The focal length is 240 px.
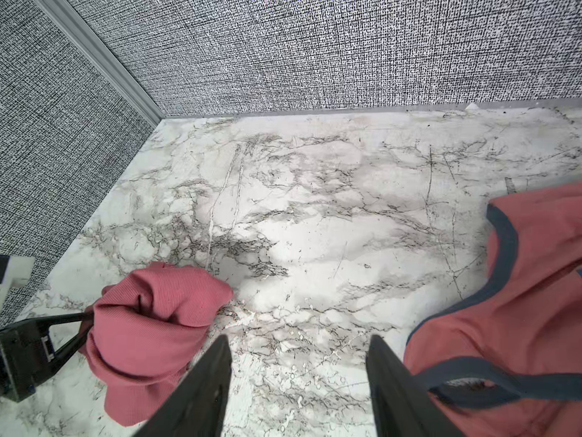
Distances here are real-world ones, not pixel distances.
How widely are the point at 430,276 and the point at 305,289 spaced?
0.160 metres

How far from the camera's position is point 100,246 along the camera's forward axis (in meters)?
0.540

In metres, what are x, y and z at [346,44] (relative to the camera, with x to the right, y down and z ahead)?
(0.097, -0.285, 0.414)

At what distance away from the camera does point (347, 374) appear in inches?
10.93

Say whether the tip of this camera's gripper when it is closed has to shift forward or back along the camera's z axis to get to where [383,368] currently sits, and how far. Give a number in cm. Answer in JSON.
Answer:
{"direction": "back", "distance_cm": 1.9}

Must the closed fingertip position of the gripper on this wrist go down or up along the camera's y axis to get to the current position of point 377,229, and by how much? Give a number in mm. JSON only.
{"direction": "up", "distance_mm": 34}

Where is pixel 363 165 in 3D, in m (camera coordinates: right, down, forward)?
(0.122, -0.084, 0.402)

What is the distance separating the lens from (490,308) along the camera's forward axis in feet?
0.738

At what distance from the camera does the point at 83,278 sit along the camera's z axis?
1.678 feet

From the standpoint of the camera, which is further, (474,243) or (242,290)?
(242,290)

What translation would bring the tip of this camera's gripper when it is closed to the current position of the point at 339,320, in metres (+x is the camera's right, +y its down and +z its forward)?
(0.059, 0.071, 0.210)

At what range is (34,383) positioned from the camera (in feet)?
0.886

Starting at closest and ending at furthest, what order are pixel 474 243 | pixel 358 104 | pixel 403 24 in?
pixel 474 243 → pixel 403 24 → pixel 358 104

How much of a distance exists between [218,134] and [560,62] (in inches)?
24.37

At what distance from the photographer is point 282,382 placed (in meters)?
0.298

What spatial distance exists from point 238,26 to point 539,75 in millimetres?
509

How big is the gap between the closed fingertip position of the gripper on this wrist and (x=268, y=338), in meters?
0.254

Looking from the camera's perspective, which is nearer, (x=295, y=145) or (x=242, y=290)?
(x=242, y=290)

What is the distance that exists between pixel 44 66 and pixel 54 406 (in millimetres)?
633

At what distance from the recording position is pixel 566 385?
180 mm

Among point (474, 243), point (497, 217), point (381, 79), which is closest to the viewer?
point (497, 217)

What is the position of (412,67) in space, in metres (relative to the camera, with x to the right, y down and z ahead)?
(0.209, -0.242, 0.402)

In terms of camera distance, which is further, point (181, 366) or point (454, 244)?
point (181, 366)

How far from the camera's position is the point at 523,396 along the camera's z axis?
193mm

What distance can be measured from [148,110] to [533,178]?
35.41 inches

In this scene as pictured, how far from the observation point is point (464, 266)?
284mm

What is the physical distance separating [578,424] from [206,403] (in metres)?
0.265
